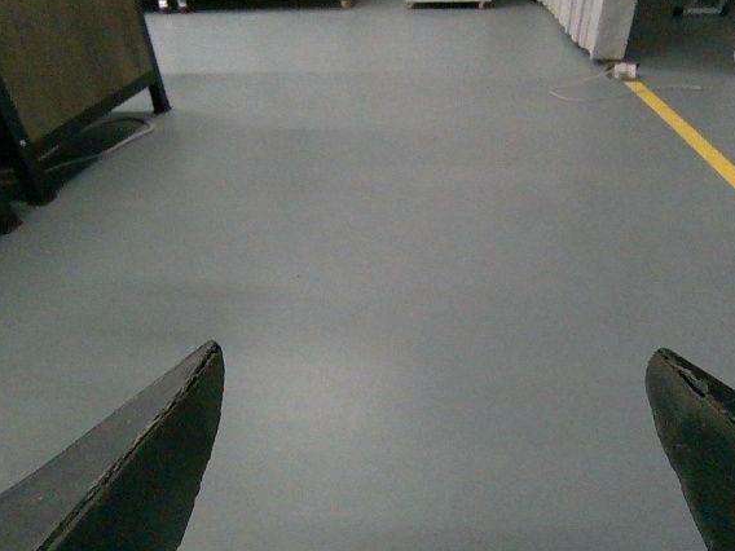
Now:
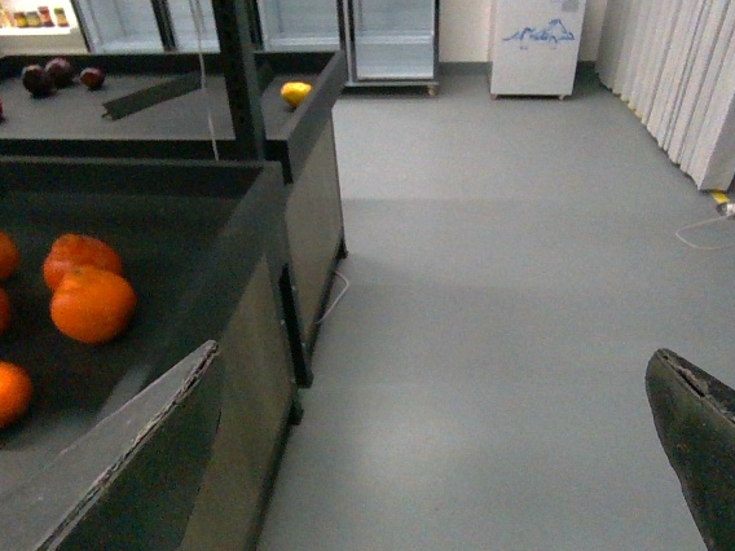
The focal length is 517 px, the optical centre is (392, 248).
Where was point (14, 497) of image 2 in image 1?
on the gripper
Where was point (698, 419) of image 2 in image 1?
on the gripper
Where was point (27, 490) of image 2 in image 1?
on the gripper
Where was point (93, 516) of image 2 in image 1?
on the gripper
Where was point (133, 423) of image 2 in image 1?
on the gripper
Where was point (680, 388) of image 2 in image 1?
on the gripper
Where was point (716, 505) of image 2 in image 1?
on the gripper
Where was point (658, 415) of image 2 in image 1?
on the gripper
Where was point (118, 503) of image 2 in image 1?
on the gripper
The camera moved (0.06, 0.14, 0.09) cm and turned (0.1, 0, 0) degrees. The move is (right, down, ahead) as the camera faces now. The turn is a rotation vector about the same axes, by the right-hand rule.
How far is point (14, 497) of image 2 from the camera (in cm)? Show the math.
Same point in image 1: it moves with the camera, so can't triangulate
Depth ≈ 6.1 cm
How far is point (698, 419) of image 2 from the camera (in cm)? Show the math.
Same point in image 1: it moves with the camera, so can't triangulate
Depth ≈ 8.5 cm
